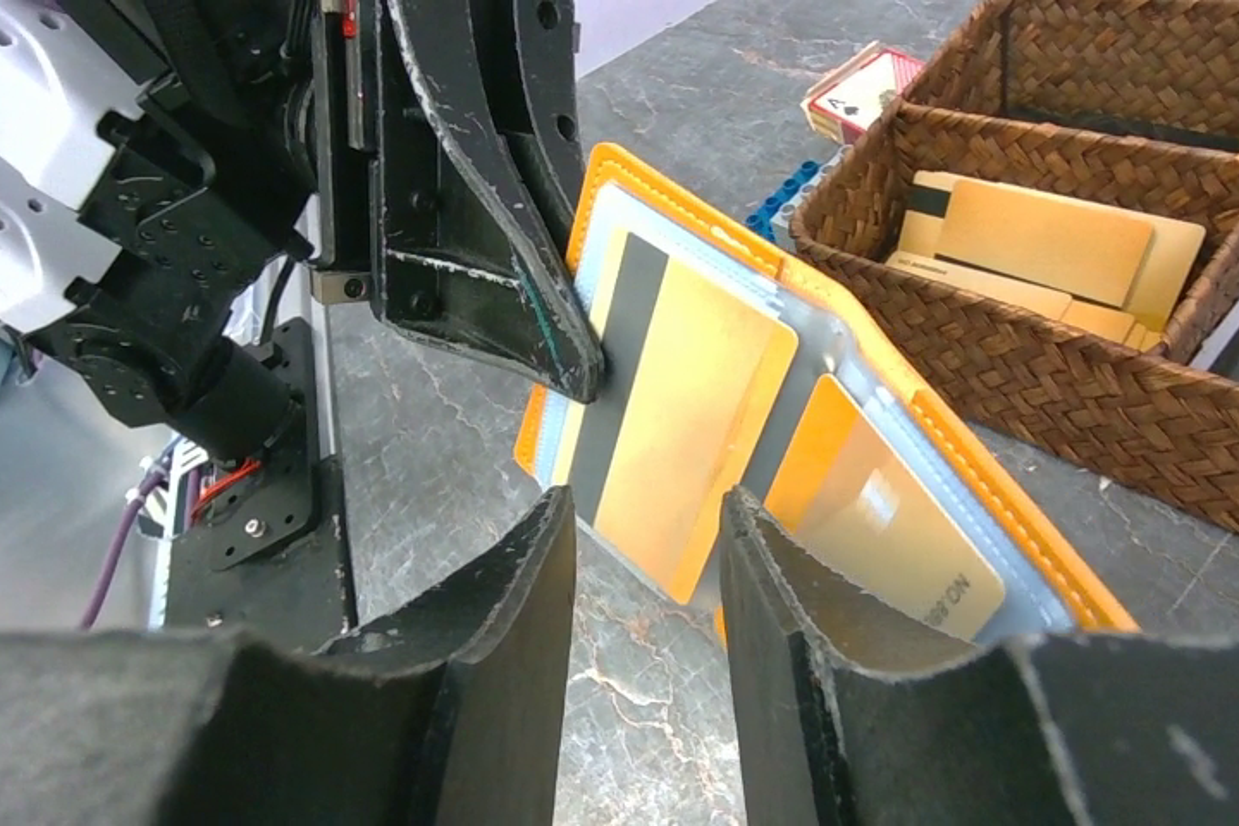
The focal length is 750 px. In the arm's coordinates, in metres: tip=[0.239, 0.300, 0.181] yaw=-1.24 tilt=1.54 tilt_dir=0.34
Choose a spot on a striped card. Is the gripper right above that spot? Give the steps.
Striped card: at (689, 415)
Where the gripper would land: (795, 722)
Error right in the picture ≈ 0.006 m (measured parallel to the ground, though from here the point appears left of the landing spot)
Error up in the picture ≈ 0.027 m
Picture right, in the arm's axes = (cos(yaw), sin(yaw)) = (cos(-1.24), sin(-1.24)) = (0.325, -0.946)
Picture up, in the arm's axes = (-sin(yaw), cos(yaw)) = (0.946, 0.325)
Move = error right × picture right + error up × picture up = 0.006 × (0.325, -0.946) + 0.027 × (0.946, 0.325) = (0.027, 0.003) m
New position = tip + move = (0.239, 0.300) + (0.027, 0.003) = (0.266, 0.303) m
Length of the move = √(0.027² + 0.003²) = 0.027 m
Lined up (within 0.02 m)? 0.027 ≥ 0.02, so no
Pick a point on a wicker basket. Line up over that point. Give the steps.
Wicker basket: at (1100, 396)
Where the gripper would land: (795, 722)
Error right in the picture ≈ 0.126 m
Error up in the picture ≈ 0.083 m
Picture right, in the arm's axes = (cos(yaw), sin(yaw)) = (cos(-1.24), sin(-1.24)) = (0.325, -0.946)
Picture up, in the arm's axes = (-sin(yaw), cos(yaw)) = (0.946, 0.325)
Move = error right × picture right + error up × picture up = 0.126 × (0.325, -0.946) + 0.083 × (0.946, 0.325) = (0.119, -0.092) m
New position = tip + move = (0.239, 0.300) + (0.119, -0.092) = (0.358, 0.208) m
Length of the move = √(0.119² + (-0.092)²) = 0.150 m
Lined up before moving (within 0.02 m)? 0.150 ≥ 0.02, so no
